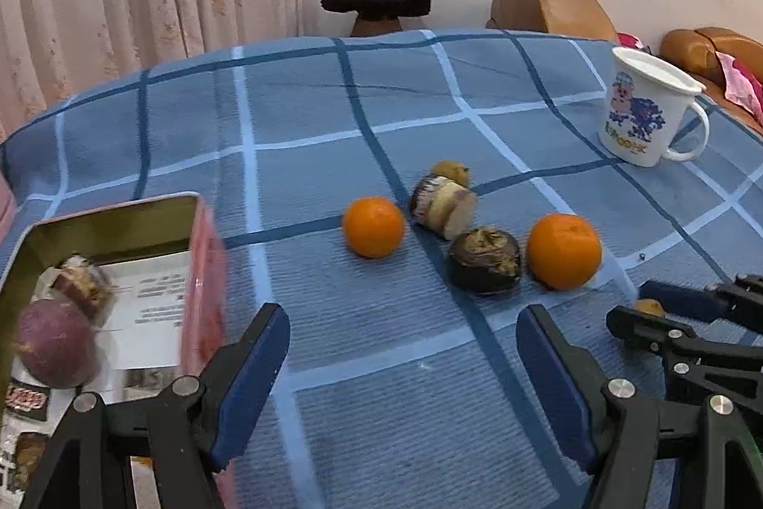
Question: Which is nearer to the camera, would you say: the small fruit at (374, 222) or the white printed mug at (649, 96)?
Answer: small fruit

Question: how wide would u say the small fruit at (374, 222) is
Report lengths in inches. Leave out the unit.
Answer: 1.4

Question: What distance separates the dark stool at (381, 4) from the camera? Report lengths in inches. Leave out the unit.
Answer: 70.9

